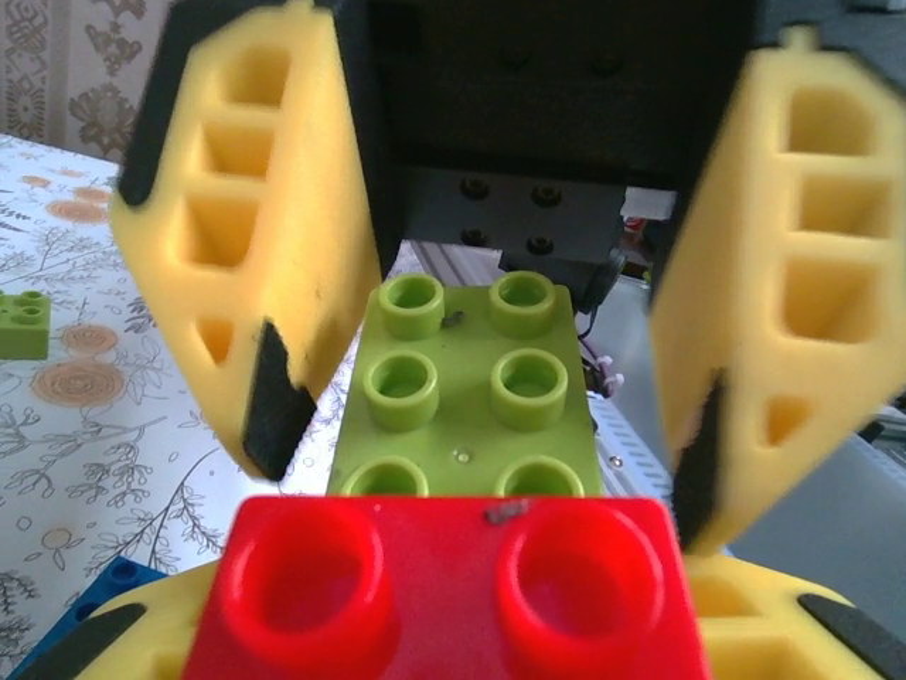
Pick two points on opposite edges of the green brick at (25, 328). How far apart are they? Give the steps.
Physical size ≈ 3.5 cm
Edge pixels: (25, 291), (25, 359)
Size in the image = 359 − 291 = 68 px
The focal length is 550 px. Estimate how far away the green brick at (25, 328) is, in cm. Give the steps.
Depth = focal length × physical size ÷ size in the image = 550 × 3.5 ÷ 68 = 28.3 cm
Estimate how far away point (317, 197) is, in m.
0.081
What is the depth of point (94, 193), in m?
0.463
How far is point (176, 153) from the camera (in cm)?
7.4
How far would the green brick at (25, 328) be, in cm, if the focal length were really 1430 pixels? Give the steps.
Depth = focal length × physical size ÷ size in the image = 1430 × 3.5 ÷ 68 = 73.6 cm
